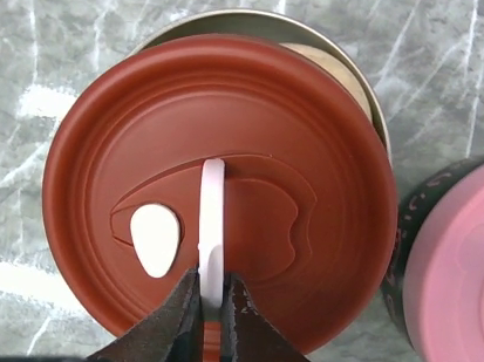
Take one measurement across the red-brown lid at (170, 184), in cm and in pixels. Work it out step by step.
Real span ≈ 10.6 cm
Endpoints: (45, 174), (395, 204)
Apparent span = √((395 - 45)² + (204 - 174)²) = 351 px
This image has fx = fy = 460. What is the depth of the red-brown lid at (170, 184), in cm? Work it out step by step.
Distance from the camera = focal length × real span / apparent span = 460 × 10.6 / 351 = 13.9 cm
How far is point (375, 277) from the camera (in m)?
0.15
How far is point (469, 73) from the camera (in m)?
0.23
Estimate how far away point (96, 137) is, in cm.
13.9
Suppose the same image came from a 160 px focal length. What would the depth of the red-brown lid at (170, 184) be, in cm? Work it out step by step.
Distance from the camera = focal length × real span / apparent span = 160 × 10.6 / 351 = 4.8 cm
